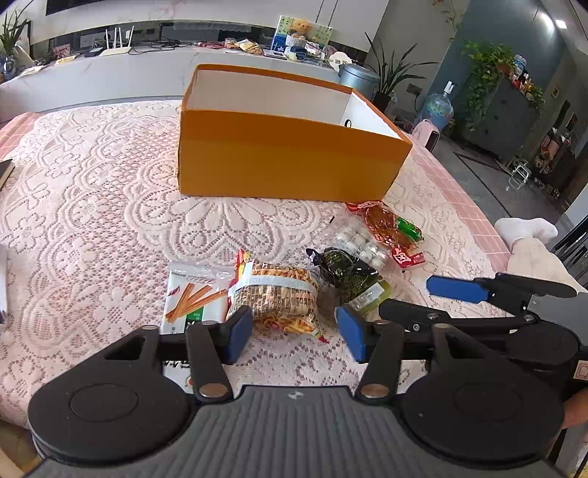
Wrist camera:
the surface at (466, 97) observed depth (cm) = 204.9
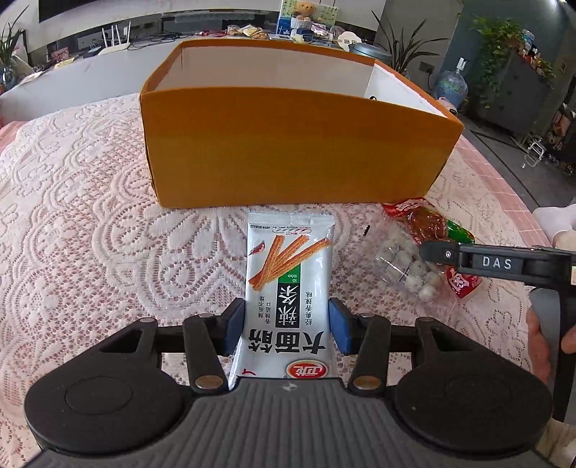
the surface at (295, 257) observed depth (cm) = 16.5
